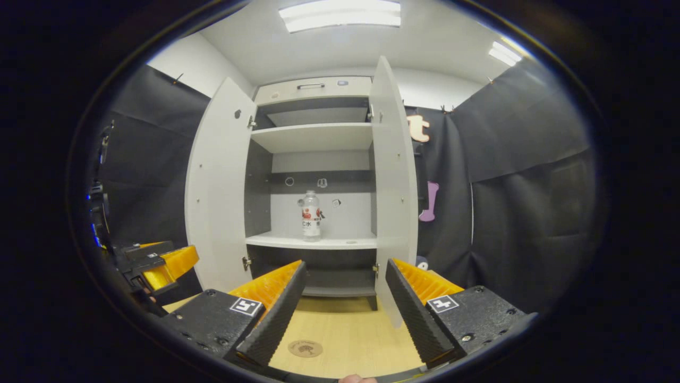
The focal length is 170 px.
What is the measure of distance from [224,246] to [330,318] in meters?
0.46

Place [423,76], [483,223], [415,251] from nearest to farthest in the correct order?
[415,251] < [483,223] < [423,76]

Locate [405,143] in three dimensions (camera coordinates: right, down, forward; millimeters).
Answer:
(117, -108, 281)

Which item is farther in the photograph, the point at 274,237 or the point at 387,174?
the point at 274,237

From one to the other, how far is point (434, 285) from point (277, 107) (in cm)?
79.0

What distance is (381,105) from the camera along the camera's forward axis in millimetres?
414

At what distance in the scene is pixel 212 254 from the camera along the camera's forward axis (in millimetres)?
345

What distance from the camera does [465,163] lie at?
101.4 centimetres

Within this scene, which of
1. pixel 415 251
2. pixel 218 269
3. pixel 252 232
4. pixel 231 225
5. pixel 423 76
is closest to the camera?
pixel 415 251

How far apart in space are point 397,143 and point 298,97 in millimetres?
491

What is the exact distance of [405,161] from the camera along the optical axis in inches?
11.25

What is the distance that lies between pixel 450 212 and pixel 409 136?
1024 mm

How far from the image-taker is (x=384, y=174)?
0.44 meters

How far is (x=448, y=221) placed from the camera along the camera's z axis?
102.9 cm

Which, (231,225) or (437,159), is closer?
(231,225)

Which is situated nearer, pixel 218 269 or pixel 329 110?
pixel 218 269

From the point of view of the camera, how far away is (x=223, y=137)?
397mm

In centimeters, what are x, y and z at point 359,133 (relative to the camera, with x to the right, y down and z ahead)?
(7.5, -27.5, 62.1)

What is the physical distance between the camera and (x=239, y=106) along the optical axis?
0.44 metres

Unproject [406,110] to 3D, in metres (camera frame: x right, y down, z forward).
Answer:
(0.533, -0.780, 1.155)

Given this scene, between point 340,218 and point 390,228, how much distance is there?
43.6 cm

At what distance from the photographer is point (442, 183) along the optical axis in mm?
1046

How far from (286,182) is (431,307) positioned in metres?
0.84
